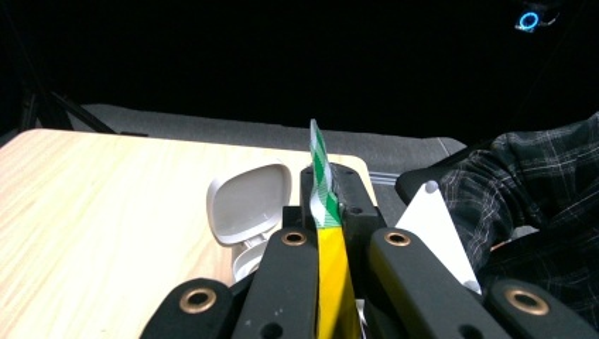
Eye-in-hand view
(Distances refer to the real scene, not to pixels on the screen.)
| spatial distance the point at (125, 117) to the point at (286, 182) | 62.9 inches |
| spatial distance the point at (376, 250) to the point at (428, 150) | 73.9 inches |
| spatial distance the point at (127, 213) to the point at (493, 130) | 64.9 inches |
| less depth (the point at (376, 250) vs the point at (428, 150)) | The point at (376, 250) |
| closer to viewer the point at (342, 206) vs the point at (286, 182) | The point at (342, 206) |
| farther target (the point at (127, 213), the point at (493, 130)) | The point at (493, 130) |
